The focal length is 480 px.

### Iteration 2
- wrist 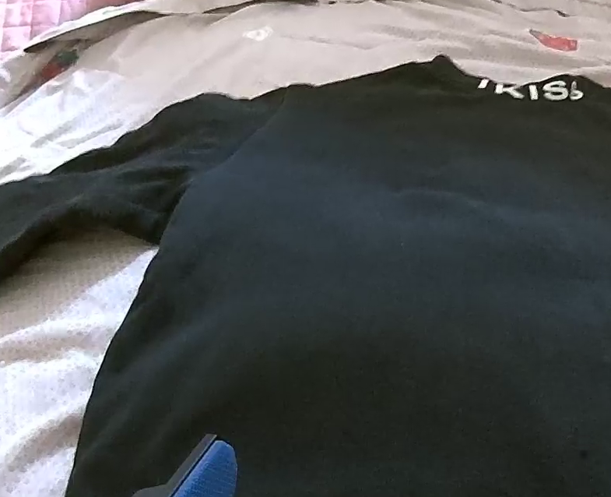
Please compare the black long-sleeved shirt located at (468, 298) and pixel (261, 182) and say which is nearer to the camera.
Closer: the black long-sleeved shirt located at (468, 298)
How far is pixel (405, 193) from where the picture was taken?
About 25.2 cm from the camera.
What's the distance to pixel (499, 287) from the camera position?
19.4 cm from the camera.

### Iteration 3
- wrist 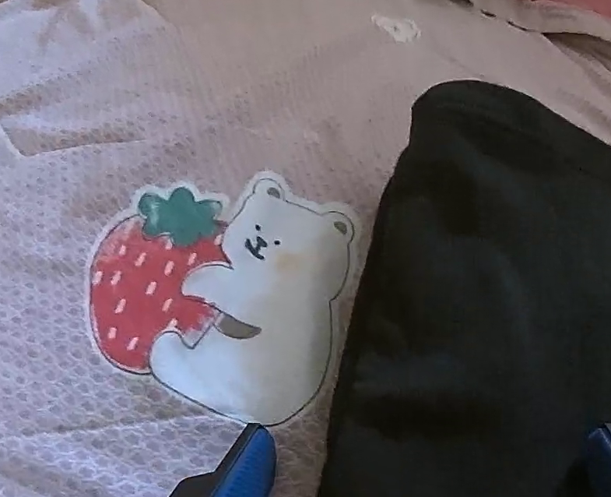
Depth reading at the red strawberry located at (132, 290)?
Close to 14.3 cm.

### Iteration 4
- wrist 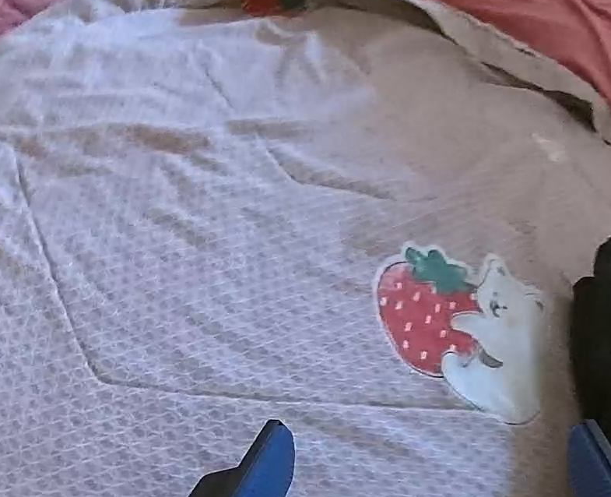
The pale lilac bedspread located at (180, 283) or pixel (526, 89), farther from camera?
I'd go with pixel (526, 89).
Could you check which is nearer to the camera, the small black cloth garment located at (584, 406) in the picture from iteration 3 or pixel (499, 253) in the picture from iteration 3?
It looks like the small black cloth garment located at (584, 406) in the picture from iteration 3 is nearer.
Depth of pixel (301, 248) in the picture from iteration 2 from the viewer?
It's about 22.3 cm away.
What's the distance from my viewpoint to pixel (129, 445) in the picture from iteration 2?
It's about 15.6 cm away.
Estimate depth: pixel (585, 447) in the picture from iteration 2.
Estimated at 13.4 cm.
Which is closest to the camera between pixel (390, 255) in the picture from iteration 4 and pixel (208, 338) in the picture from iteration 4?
Pixel (208, 338) in the picture from iteration 4 is closest.
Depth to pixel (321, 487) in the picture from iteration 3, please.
Estimated at 10.3 cm.
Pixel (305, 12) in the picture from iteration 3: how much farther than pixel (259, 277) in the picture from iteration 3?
Close to 12.3 cm.
